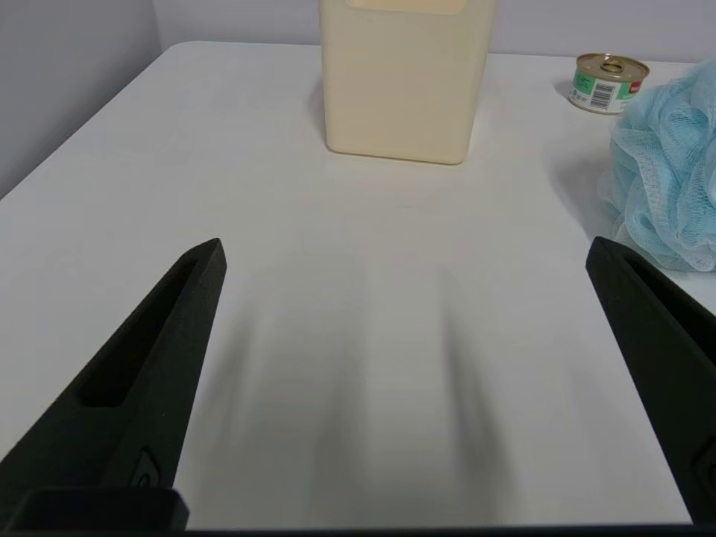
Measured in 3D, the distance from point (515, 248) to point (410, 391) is 13 cm.
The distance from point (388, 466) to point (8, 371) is 18 cm.
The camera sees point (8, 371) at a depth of 22 cm.
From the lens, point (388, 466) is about 19 cm away.
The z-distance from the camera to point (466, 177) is 36 cm.
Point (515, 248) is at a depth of 29 cm.
